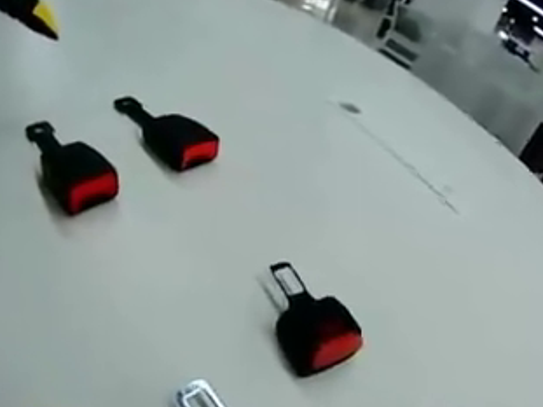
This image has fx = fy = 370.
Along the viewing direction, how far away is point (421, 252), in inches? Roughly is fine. 15in
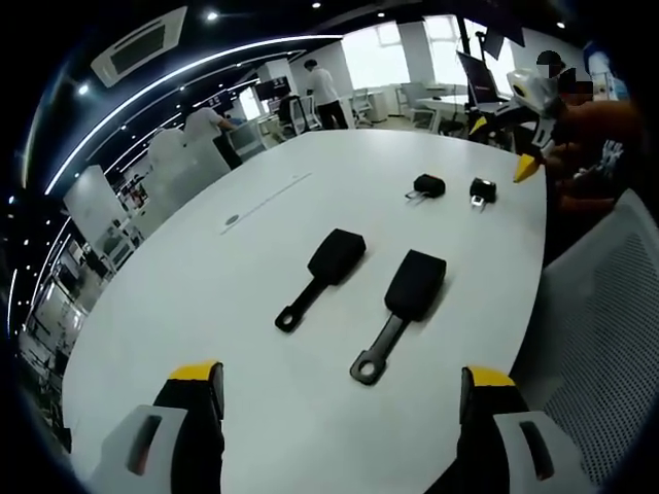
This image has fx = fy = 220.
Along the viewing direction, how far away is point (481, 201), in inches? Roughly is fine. 13in
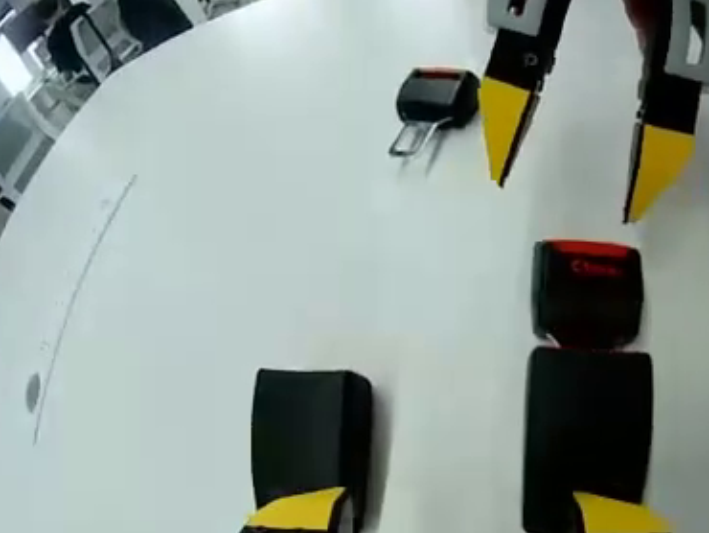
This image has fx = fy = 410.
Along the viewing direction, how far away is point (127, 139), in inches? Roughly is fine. 18in
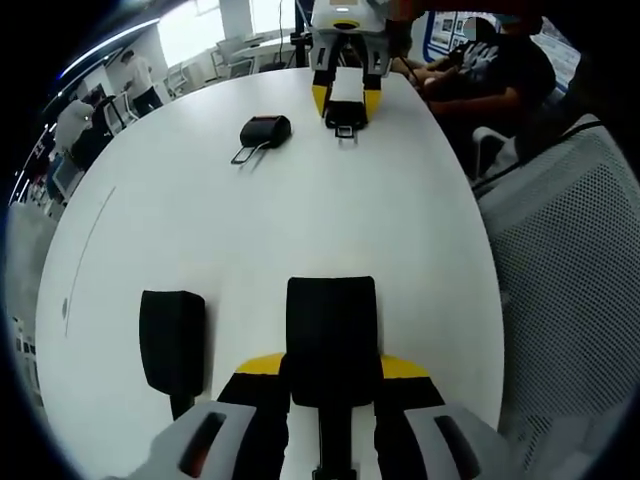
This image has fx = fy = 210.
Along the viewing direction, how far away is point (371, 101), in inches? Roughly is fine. 8in
